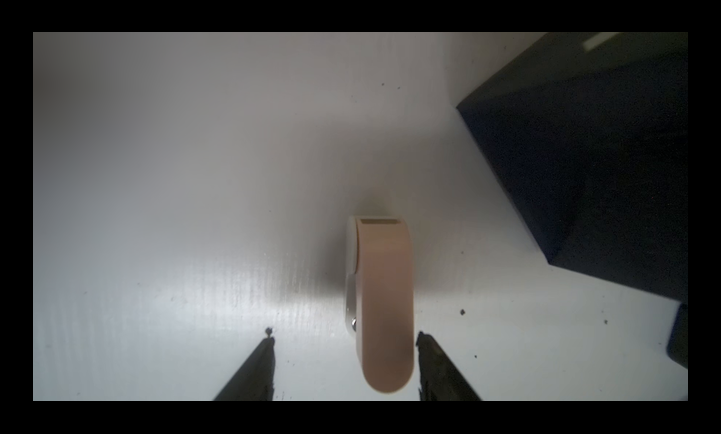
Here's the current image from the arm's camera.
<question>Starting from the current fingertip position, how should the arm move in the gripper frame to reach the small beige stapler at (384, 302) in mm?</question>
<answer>15 mm right, 15 mm up and 10 mm forward in the hand's frame.</answer>
